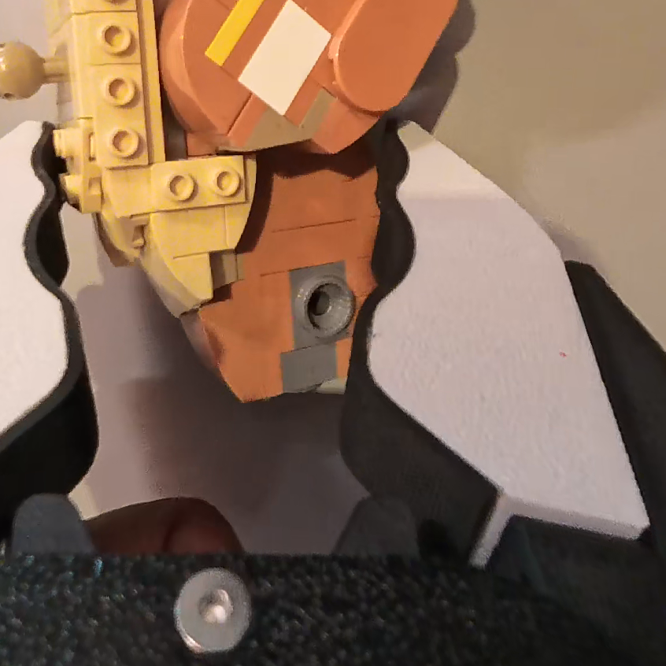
the depth at the spot at pixel (283, 291)? -> approx. 122mm
If I drew a straight line from the spot at pixel (662, 389) to the spot at pixel (490, 237), how long would it be? -> approx. 28mm
how much further back is the spot at pixel (467, 116) compared to the spot at pixel (662, 389) -> approx. 69mm
Estimate the distance between the camera and the spot at pixel (302, 99). -> approx. 97mm
I want to know how far the spot at pixel (61, 503) is from the camera. -> approx. 62mm
